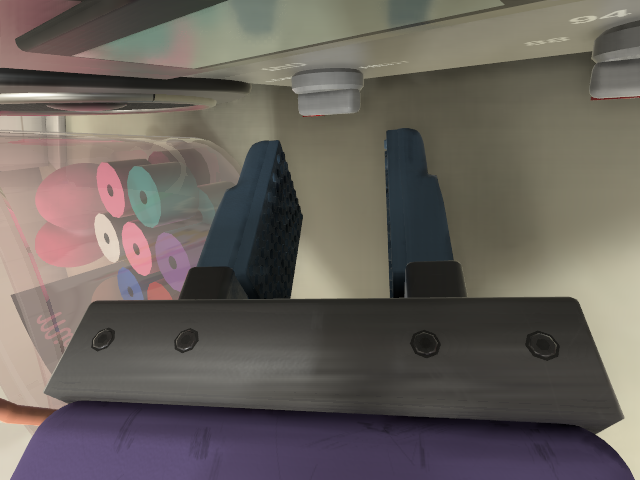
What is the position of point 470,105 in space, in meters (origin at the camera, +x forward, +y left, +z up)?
(0.139, -0.057, 0.051)

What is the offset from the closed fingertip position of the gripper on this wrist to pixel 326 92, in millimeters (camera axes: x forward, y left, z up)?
(-9, 5, 27)

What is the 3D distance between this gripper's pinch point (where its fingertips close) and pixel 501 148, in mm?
62

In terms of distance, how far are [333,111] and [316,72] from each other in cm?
1.4

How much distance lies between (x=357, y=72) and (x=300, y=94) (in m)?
0.022

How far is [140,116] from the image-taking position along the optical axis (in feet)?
0.924

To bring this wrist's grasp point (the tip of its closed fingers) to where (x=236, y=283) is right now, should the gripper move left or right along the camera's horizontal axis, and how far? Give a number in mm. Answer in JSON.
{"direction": "left", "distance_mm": 26}

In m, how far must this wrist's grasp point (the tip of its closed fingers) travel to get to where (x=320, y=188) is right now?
0.065

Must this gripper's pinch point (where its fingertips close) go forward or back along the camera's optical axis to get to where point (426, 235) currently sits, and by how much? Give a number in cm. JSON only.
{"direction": "back", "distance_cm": 4.6}

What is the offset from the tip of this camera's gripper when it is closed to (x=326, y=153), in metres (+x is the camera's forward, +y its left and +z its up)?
(0.056, 0.003, 0.022)

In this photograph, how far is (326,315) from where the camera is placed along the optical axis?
0.067 metres

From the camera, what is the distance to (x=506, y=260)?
0.480ft

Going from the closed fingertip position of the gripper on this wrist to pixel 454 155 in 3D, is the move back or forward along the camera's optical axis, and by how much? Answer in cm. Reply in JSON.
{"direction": "forward", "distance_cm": 1.8}

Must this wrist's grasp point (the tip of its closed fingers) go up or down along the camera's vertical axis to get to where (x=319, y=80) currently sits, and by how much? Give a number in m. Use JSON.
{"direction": "up", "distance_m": 0.027}

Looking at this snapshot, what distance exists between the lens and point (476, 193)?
0.147 meters

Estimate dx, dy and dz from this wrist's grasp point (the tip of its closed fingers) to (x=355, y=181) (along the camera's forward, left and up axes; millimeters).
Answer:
(50, -11, 7)

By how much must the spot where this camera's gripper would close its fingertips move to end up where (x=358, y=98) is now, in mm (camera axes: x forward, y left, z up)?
(-11, -6, 24)

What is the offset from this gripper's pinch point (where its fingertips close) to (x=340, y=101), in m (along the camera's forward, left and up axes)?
(-0.012, 0.000, 0.023)

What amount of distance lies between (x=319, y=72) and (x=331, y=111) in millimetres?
14

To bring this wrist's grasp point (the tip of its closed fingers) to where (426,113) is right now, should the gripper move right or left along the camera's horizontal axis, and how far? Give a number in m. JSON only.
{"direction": "right", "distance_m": 0.037}
